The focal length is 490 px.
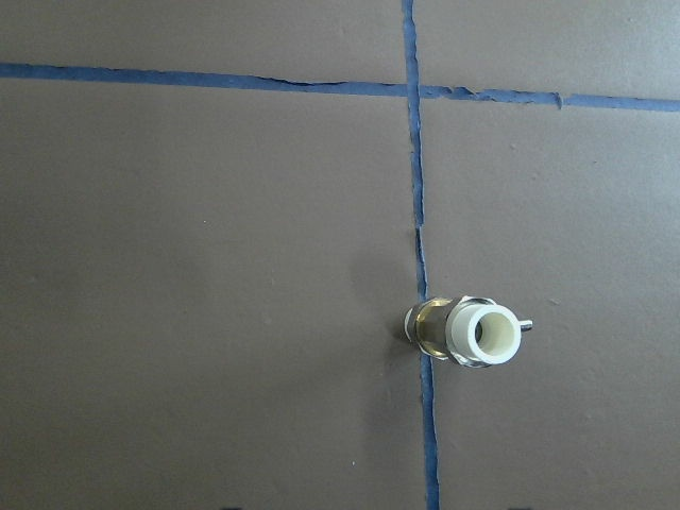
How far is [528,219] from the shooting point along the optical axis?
0.387m

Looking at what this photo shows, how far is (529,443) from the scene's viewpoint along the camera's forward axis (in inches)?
14.61

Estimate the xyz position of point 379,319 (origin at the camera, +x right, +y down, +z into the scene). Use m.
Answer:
(0.028, 0.044, 0.356)

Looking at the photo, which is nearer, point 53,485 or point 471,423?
point 53,485

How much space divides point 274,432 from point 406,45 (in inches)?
11.81

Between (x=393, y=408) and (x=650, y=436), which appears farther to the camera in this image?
(x=650, y=436)

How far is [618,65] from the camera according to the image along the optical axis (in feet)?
1.370

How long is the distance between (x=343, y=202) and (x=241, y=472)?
19.7 cm

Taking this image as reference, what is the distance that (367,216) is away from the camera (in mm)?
360

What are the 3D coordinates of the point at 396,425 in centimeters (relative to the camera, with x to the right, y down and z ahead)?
(4.0, 11.9, 35.1)

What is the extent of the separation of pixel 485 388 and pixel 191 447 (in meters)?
0.211

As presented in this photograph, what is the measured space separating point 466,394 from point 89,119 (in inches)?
12.79

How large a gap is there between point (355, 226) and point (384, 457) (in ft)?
0.539

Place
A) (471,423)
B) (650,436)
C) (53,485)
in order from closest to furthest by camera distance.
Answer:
(53,485), (471,423), (650,436)

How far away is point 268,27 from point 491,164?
0.196 meters

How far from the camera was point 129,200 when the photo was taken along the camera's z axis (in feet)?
1.074

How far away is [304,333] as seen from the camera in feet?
1.128

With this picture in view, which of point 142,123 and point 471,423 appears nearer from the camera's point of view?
point 142,123

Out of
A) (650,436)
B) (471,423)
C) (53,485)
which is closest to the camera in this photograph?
(53,485)

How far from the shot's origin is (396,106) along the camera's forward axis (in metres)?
0.372

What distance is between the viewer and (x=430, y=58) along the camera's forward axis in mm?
382

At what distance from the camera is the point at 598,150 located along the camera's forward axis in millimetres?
406

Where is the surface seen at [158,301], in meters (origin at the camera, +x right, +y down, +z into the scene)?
(-0.120, 0.029, 0.326)
